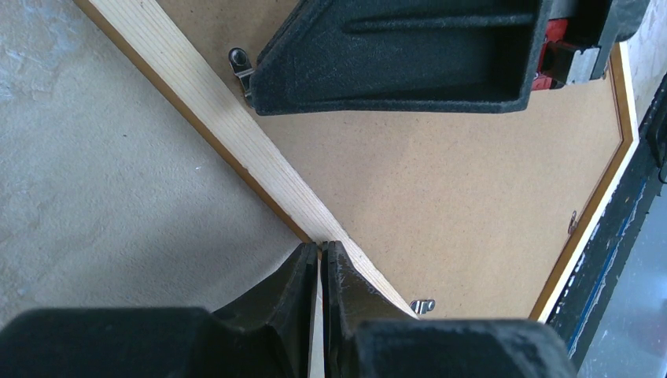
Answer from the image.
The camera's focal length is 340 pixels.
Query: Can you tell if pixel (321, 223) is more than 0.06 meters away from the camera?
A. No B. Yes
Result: B
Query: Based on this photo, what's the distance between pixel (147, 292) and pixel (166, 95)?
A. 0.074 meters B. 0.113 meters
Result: A
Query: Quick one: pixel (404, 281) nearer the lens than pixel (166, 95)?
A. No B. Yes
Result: A
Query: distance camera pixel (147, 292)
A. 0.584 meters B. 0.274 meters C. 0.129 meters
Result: C
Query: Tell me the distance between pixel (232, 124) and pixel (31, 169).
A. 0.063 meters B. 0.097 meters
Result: A
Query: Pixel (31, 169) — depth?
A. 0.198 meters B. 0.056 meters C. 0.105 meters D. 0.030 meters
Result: C
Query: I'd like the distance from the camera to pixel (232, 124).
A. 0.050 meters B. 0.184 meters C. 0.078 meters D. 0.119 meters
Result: D
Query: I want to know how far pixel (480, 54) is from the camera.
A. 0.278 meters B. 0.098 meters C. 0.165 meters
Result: B
